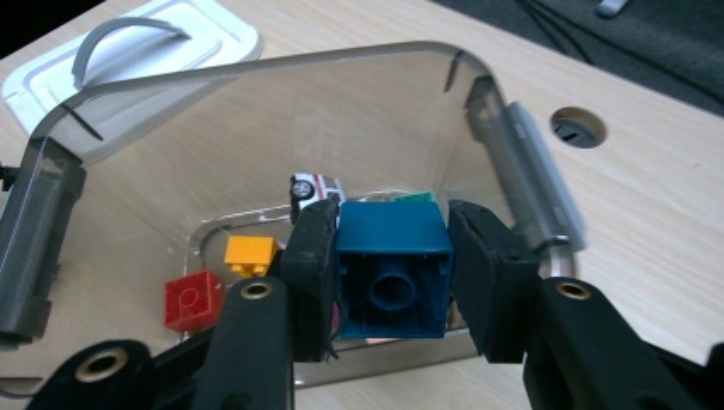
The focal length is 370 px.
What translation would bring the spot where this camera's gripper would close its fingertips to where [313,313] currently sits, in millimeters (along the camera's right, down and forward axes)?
(-18, 15, -40)

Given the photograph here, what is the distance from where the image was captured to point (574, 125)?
1.167ft

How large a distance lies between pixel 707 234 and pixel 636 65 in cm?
129.0

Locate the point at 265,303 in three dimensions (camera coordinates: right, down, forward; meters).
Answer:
(-0.016, 0.017, 0.064)

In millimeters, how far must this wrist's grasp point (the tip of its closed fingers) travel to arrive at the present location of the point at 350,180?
198

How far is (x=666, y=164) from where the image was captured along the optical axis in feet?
1.037

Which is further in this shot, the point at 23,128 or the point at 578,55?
the point at 578,55

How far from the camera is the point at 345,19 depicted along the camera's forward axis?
428 mm

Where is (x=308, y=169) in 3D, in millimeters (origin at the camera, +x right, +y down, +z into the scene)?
(-42, -27, 294)

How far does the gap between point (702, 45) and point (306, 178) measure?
169.8 centimetres

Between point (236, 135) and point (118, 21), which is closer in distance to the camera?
point (236, 135)

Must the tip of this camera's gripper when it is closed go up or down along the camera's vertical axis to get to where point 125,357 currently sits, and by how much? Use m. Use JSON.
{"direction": "down", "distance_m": 0.017}

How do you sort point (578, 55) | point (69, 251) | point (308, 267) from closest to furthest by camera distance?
1. point (308, 267)
2. point (69, 251)
3. point (578, 55)

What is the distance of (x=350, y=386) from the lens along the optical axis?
24.2 centimetres

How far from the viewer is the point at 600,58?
1287mm

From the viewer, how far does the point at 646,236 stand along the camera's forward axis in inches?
11.22

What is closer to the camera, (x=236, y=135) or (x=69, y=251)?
(x=69, y=251)

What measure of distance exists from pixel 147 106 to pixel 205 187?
8.6cm

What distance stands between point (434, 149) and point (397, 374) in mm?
153

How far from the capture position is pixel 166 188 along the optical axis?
26.5cm

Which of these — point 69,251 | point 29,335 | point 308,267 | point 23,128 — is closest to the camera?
point 308,267

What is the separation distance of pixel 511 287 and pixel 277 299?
4.4 centimetres

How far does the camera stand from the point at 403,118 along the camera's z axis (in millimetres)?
246

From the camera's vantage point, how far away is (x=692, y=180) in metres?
0.308

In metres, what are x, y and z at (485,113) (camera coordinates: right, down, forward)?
(0.064, -0.047, 0.190)

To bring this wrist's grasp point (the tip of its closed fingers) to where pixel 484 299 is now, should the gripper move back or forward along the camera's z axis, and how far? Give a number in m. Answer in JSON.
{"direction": "back", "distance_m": 0.037}

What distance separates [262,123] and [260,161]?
3.9 cm
